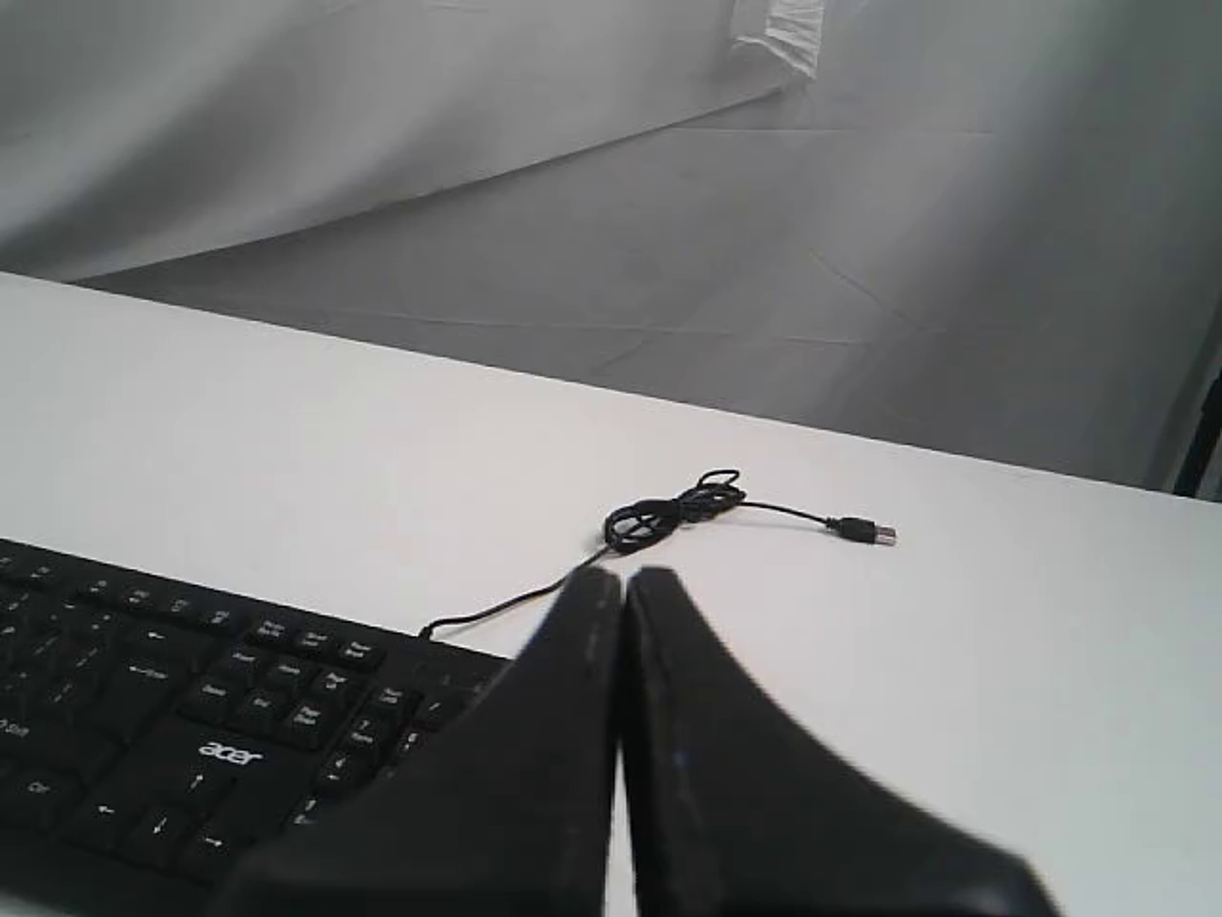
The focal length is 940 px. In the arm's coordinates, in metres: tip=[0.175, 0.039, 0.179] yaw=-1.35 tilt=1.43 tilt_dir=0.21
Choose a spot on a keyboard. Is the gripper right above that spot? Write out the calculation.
Keyboard: at (184, 725)
Spot straight below the gripper: below the picture
Gap right in the picture ~ -0.135 m
Gap up in the picture ~ 0.160 m
Picture right, in the arm's axes = (cos(yaw), sin(yaw)) = (cos(-1.35), sin(-1.35)) = (0.219, -0.976)
Picture up, in the arm's axes = (-sin(yaw), cos(yaw)) = (0.976, 0.219)
Move = gap right * picture right + gap up * picture up = -0.135 * (0.219, -0.976) + 0.160 * (0.976, 0.219) = (0.127, 0.167) m
Goal = tip + move = (0.175, 0.039) + (0.127, 0.167) = (0.302, 0.206) m
Distance to move = sqrt(0.127**2 + 0.167**2) = 0.210 m
Lined up (within 0.02 m)? 0.210 >= 0.02, so no
